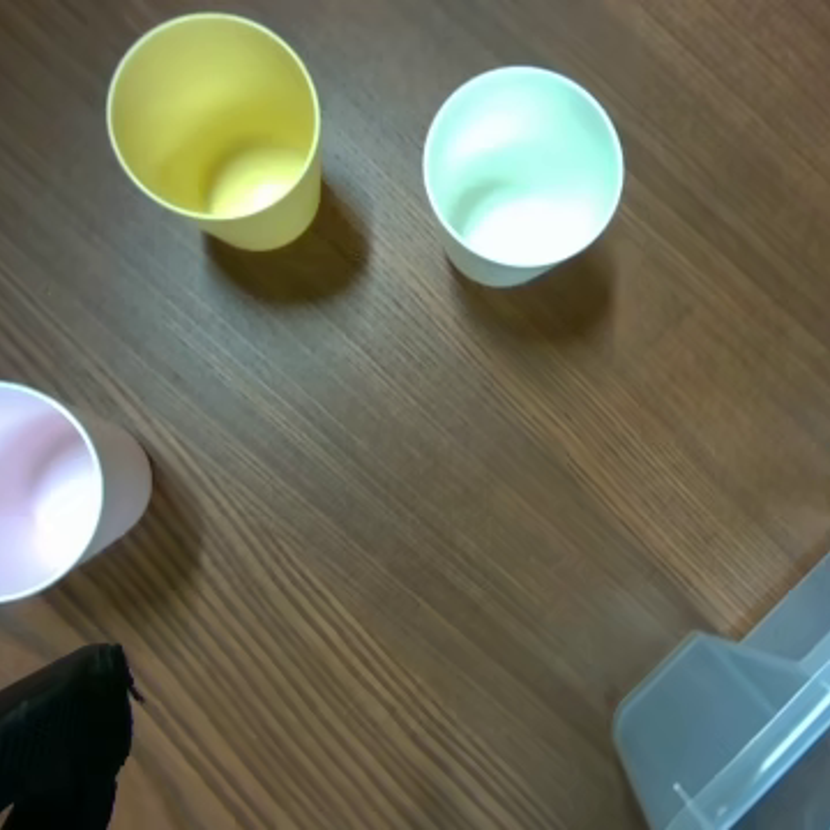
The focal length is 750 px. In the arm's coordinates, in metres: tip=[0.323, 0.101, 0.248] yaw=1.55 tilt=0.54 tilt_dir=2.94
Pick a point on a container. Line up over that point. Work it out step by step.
Container: at (732, 745)
Going straight down, the gripper lands at: (435, 528)
Offset right in the picture ≈ 0.096 m
Offset up in the picture ≈ -0.064 m
Picture right, in the arm's axes = (cos(yaw), sin(yaw)) = (cos(1.55), sin(1.55)) = (0.021, 1.000)
Picture up, in the arm's axes = (-sin(yaw), cos(yaw)) = (-1.000, 0.021)
Move = offset right · picture right + offset up · picture up = 0.096 · (0.021, 1.000) + (-0.064) · (-1.000, 0.021) = (0.066, 0.095) m
Goal = tip + move = (0.323, 0.101) + (0.066, 0.095) = (0.389, 0.196) m
Length of the move = √(0.066² + 0.095²) = 0.116 m
Lined up already (within 0.02 m)? 0.116 ≥ 0.02, so no
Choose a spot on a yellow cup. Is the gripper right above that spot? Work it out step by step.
Yellow cup: at (213, 102)
Going straight down, the gripper lands at: (435, 528)
Offset right in the picture ≈ -0.098 m
Offset up in the picture ≈ 0.184 m
Picture right, in the arm's axes = (cos(yaw), sin(yaw)) = (cos(1.55), sin(1.55)) = (0.021, 1.000)
Picture up, in the arm's axes = (-sin(yaw), cos(yaw)) = (-1.000, 0.021)
Move = offset right · picture right + offset up · picture up = -0.098 · (0.021, 1.000) + 0.184 · (-1.000, 0.021) = (-0.186, -0.094) m
Goal = tip + move = (0.323, 0.101) + (-0.186, -0.094) = (0.137, 0.007) m
Length of the move = √((-0.186)² + (-0.094)²) = 0.208 m
Lined up (within 0.02 m)? 0.208 ≥ 0.02, so no
